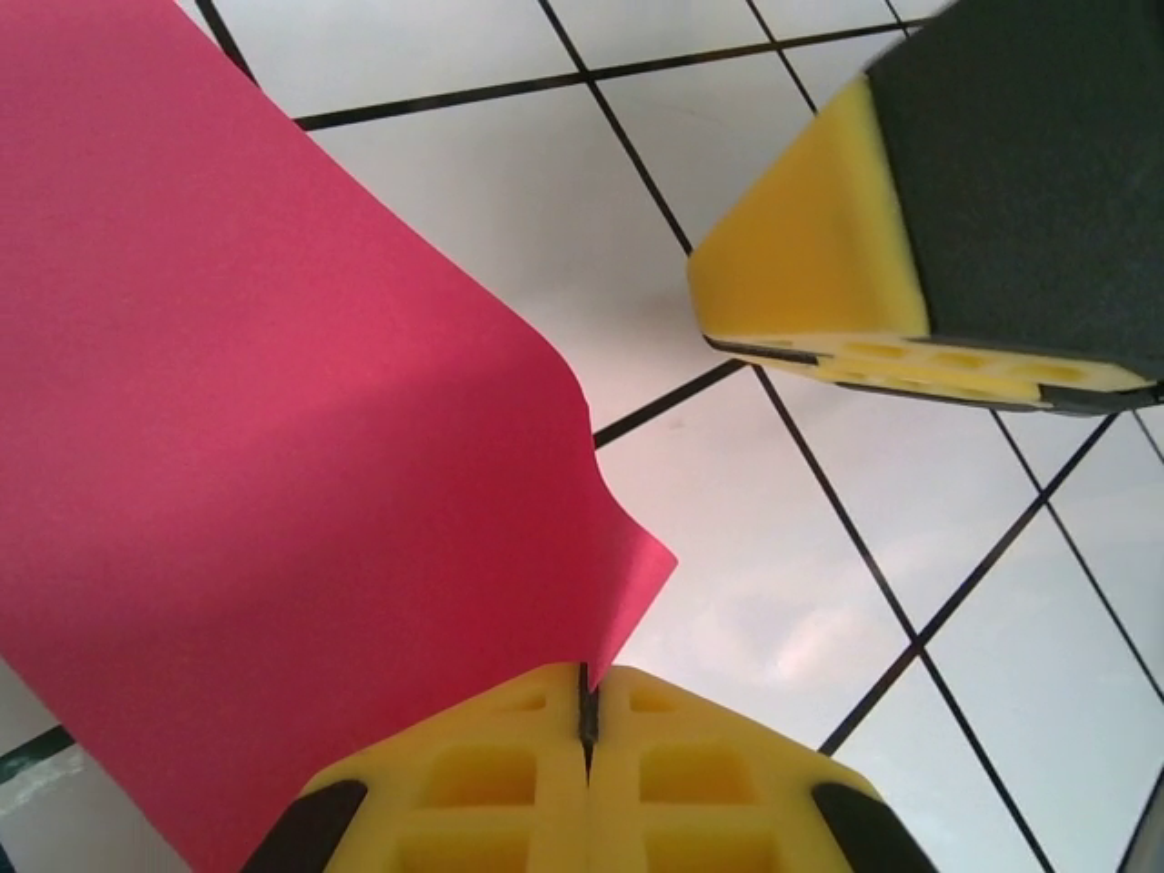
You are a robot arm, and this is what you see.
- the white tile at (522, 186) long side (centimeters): 10.0
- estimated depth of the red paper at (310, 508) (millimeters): 142
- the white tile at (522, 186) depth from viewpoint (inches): 7.7
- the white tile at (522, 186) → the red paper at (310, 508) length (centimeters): 10.6
